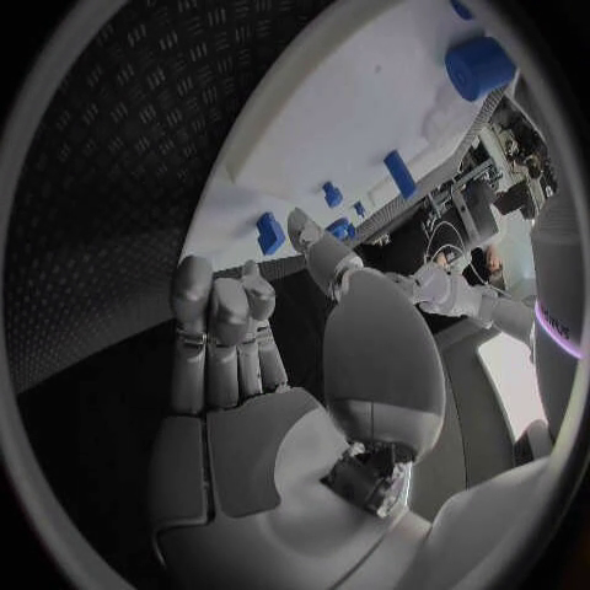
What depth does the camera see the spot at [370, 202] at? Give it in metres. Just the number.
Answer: 0.259
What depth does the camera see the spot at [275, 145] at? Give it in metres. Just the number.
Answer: 0.062
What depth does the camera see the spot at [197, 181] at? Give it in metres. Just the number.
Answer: 0.075
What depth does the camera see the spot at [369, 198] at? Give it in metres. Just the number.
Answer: 0.238
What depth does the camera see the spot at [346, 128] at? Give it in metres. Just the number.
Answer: 0.068
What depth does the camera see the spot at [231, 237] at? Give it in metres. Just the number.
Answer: 0.137
